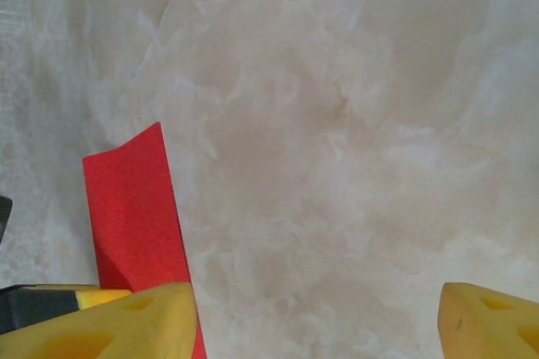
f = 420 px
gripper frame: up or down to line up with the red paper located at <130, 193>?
Down.
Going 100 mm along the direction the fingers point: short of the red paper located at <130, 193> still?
Yep.
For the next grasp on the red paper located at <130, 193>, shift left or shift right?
Left.
